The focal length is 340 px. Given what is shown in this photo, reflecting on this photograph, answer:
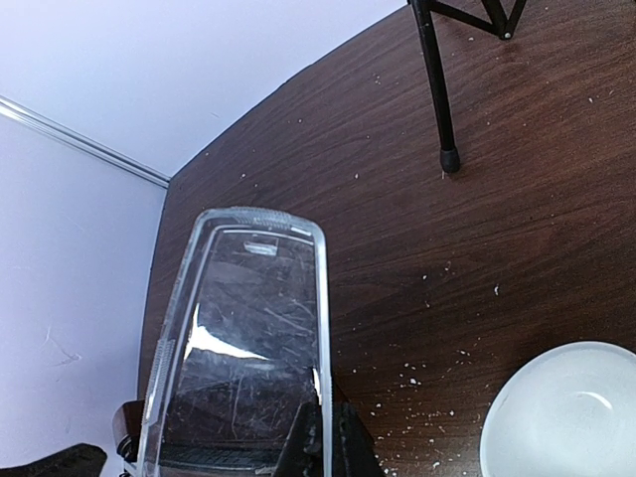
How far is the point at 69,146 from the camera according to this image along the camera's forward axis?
0.68 m

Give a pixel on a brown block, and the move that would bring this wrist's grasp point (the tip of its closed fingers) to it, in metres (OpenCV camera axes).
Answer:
(126, 421), offset (-0.124, 0.061, 0.073)

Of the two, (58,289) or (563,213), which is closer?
(563,213)

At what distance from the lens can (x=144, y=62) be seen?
538mm

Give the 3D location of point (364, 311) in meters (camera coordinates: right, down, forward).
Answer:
(0.040, 0.072, 0.318)

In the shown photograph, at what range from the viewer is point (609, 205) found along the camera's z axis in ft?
0.64

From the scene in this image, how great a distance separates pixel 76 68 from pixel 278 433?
78.2cm

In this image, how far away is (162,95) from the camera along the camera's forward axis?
24.40 inches

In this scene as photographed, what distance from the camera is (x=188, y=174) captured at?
2.481ft

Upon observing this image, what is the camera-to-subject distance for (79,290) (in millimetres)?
623

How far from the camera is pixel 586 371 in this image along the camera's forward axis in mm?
148

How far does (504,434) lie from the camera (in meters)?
0.16

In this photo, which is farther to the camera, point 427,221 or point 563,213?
point 427,221

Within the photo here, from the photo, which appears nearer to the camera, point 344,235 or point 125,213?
point 344,235

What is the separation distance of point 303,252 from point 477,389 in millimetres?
211

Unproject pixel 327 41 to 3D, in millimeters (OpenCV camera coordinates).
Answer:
(8, -336, 517)

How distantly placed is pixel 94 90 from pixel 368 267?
70.0 centimetres

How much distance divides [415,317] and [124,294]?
70.8 centimetres
